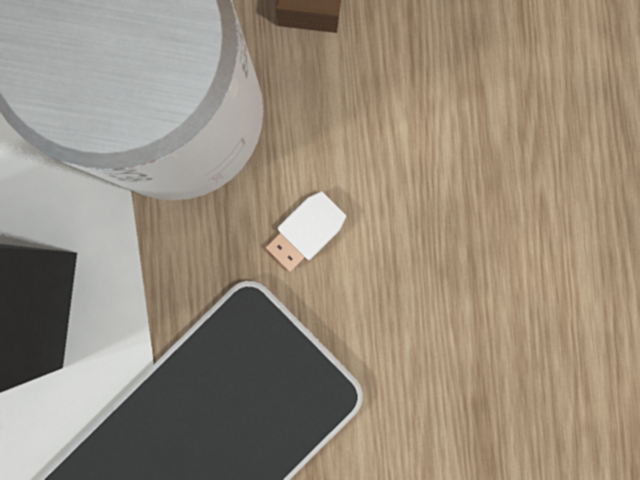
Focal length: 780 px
Measured from the camera, the plug @ (306, 230) is 0.319 metres away.
In the depth comparison of the point at (323, 196) and the can @ (133, 90), the closer one is the can @ (133, 90).
In camera coordinates, the point at (479, 6) has a depth of 0.331 metres.
Along the camera's viewing axis, the point at (156, 331) is 0.326 metres out.
Comparing how far the point at (501, 310) and the point at (147, 137) are from the camera, the nearer is the point at (147, 137).
The camera's distance to the point at (308, 470) comes out to 0.324 metres.
The actual distance between the plug @ (306, 230) and the can @ (133, 90) is close to 0.117 metres.
